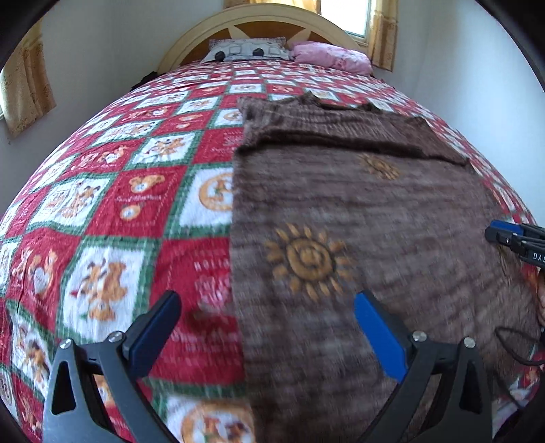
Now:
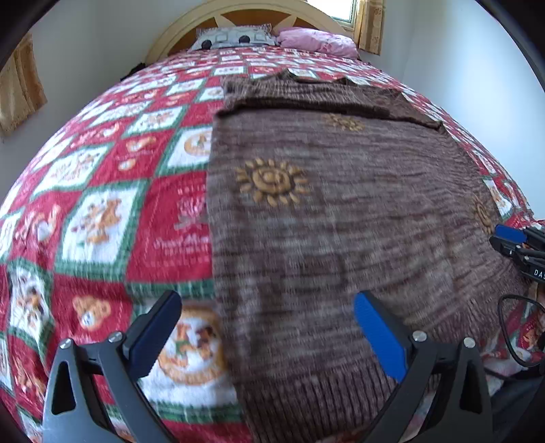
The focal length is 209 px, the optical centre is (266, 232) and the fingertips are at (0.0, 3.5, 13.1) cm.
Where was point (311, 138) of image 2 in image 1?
[349, 192]
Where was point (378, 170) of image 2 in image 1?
[419, 235]
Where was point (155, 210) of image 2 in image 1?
[168, 288]
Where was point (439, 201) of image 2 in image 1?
[471, 264]
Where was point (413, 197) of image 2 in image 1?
[449, 266]
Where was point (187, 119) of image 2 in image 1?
[201, 152]
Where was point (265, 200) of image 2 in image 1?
[303, 291]
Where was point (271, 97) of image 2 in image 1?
[299, 131]
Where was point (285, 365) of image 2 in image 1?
out of view
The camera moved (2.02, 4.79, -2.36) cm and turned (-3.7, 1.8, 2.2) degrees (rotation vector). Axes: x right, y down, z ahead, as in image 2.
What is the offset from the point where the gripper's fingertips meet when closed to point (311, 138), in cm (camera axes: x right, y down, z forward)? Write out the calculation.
Match in image 1: (349, 192)
Lens distortion: too large to triangulate
Estimated depth ≈ 19.8 cm
Right of the camera ≈ 4.7 cm
Down from the camera ≈ -9.8 cm
Offset = (right, down, depth) - fingertips = (4.7, -9.8, 19.8) - (0.0, 3.5, 13.1) = (4.7, -13.3, 6.7) cm
Between the fingers? no
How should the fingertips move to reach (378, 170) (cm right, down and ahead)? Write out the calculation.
Match in image 1: (419, 235)
Lens distortion: too large to triangulate
Estimated depth ≈ 17.4 cm
Right of the camera ≈ 10.9 cm
Down from the camera ≈ -6.0 cm
Offset = (right, down, depth) - fingertips = (10.9, -6.0, 17.4) - (0.0, 3.5, 13.1) = (10.9, -9.5, 4.3) cm
Between the fingers? no
